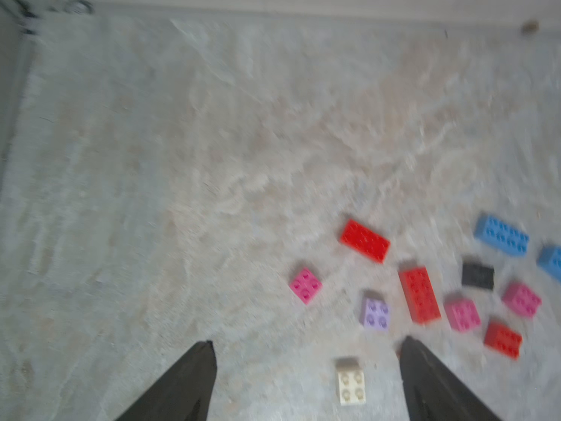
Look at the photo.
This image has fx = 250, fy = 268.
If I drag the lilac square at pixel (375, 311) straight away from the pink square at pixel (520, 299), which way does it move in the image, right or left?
Left.
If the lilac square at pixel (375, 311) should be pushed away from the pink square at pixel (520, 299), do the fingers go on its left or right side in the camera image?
Right.
